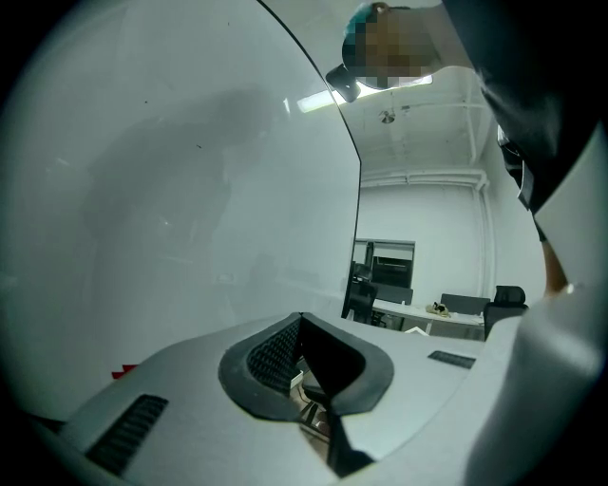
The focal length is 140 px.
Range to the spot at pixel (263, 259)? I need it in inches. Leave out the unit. 8.3
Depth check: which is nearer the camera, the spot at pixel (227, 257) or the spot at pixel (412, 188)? spot at pixel (227, 257)
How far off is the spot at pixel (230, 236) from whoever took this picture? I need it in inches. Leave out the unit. 6.5
